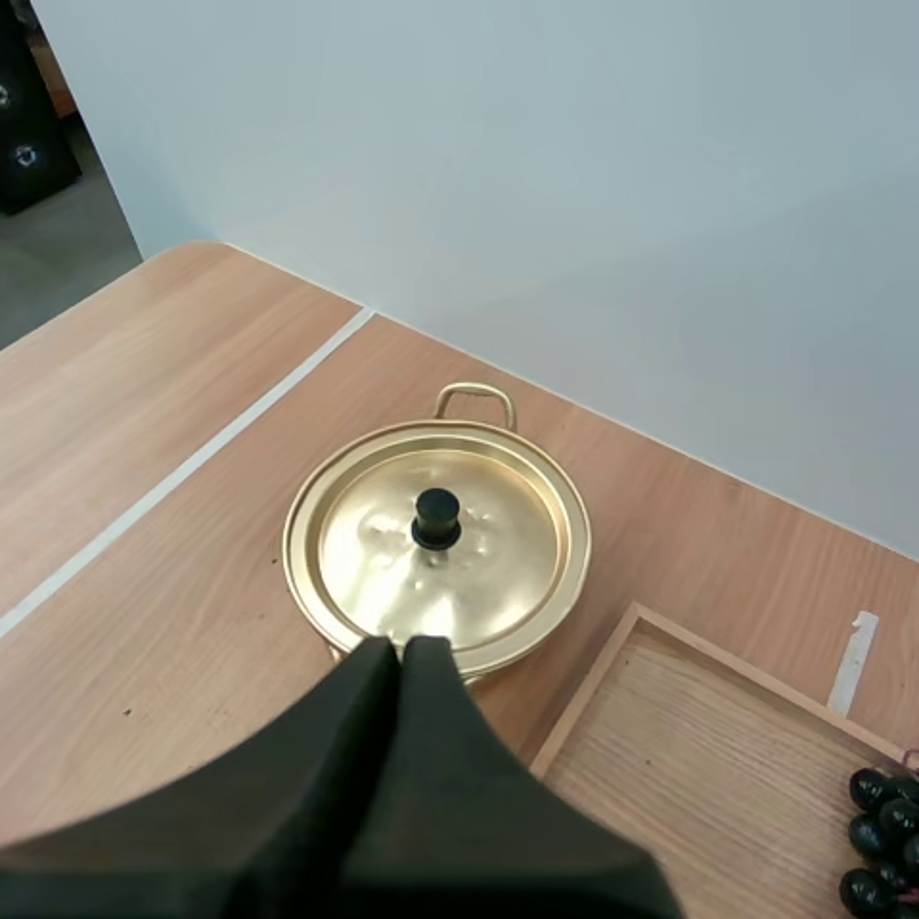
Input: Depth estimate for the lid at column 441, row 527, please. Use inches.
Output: 15.6 inches.
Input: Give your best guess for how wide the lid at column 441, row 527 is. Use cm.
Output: 16.6 centimeters.
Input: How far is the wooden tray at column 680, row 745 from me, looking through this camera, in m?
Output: 0.407 meters.
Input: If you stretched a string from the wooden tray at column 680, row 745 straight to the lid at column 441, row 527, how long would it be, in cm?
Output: 17.9 centimeters.
